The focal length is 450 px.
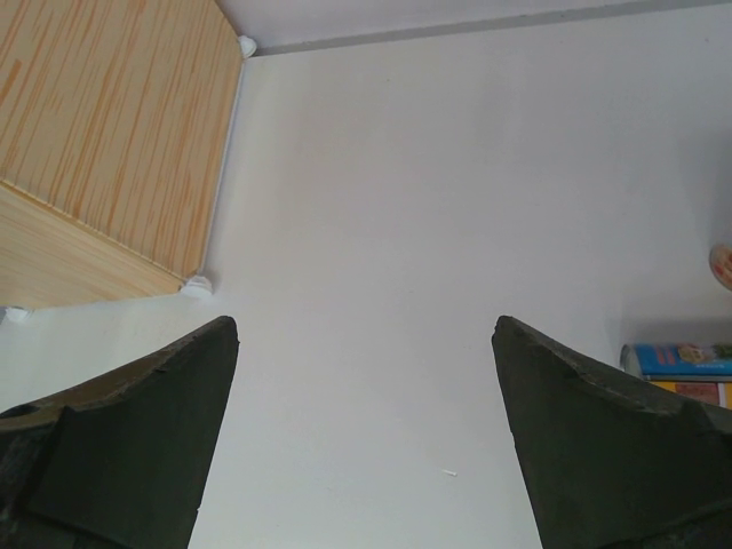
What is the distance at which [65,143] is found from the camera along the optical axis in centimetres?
38.8

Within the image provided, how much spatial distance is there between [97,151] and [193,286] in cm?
17.8

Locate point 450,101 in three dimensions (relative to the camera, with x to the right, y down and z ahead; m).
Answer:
(0.098, -0.211, 0.542)

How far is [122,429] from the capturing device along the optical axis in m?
0.079

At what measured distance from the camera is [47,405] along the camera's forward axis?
0.254ft

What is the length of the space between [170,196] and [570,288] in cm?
43.7

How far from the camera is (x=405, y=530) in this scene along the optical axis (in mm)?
383

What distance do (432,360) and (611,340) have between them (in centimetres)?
16.0

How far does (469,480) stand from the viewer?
383 millimetres

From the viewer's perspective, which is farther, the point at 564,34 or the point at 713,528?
the point at 564,34

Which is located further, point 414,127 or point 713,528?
point 414,127

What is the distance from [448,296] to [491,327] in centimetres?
5.2

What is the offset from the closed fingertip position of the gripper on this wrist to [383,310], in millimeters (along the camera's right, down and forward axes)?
(16, 21, 315)

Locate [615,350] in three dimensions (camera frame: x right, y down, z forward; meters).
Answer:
(0.216, 0.067, 0.389)

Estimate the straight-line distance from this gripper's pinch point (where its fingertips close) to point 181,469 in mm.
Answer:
69

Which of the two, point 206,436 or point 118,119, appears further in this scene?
point 118,119

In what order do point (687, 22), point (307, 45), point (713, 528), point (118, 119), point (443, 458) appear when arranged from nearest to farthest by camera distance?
point (713, 528), point (443, 458), point (118, 119), point (687, 22), point (307, 45)

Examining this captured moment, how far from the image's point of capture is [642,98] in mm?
471

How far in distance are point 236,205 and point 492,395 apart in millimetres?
388

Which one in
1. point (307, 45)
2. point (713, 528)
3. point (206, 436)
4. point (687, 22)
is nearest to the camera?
point (713, 528)

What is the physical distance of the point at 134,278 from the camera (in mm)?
506

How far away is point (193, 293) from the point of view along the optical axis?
538 mm

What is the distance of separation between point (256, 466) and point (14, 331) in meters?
0.430

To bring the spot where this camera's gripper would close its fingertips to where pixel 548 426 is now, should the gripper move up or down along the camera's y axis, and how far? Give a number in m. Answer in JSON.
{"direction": "down", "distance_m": 0.019}

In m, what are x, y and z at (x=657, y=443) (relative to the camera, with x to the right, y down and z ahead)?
(0.043, 0.025, 0.067)

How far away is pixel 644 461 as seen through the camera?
70 mm

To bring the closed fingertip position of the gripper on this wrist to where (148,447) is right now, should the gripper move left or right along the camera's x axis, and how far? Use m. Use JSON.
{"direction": "left", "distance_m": 0.042}
